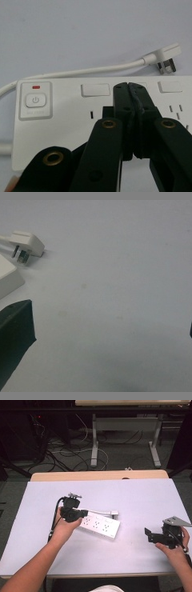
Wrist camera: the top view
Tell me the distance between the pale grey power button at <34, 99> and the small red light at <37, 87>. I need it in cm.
1.3
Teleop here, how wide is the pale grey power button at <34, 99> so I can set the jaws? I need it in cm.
1.2
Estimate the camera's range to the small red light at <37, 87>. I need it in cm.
16.9
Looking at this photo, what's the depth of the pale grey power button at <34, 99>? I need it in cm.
16.3
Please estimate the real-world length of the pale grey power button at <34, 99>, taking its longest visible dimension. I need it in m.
0.018
